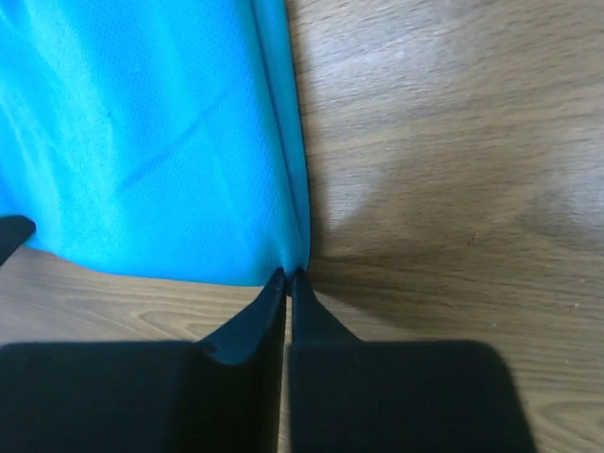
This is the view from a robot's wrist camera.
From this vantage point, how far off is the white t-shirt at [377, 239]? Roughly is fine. I can't tell, because I don't see any white t-shirt.
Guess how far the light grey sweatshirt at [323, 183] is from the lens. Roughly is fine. I can't answer that: there isn't a light grey sweatshirt in the photo.
